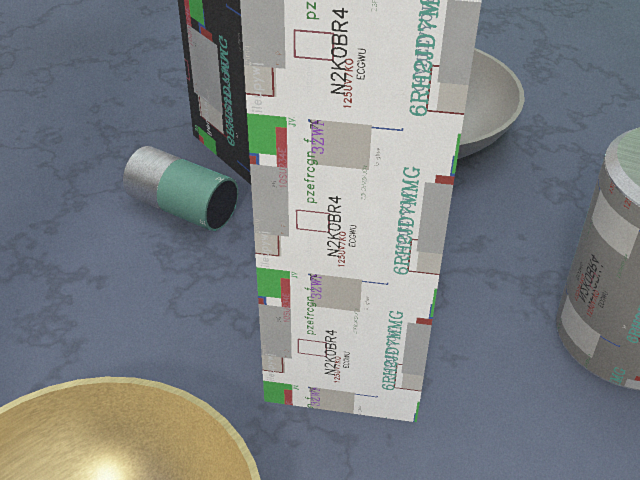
Who's farther from the camera here, the battery at <181, 187> or point <31, 411>?
the battery at <181, 187>
Find the depth of point <159, 198>.
about 45.9 centimetres
Quick one: depth of point <102, 291>?
about 42.8 centimetres
Which one is closer up, point <466, 5> or point <515, 292>?
point <466, 5>
Estimate the true distance between point <102, 291> and the battery at <181, 187>.
about 7.3 centimetres
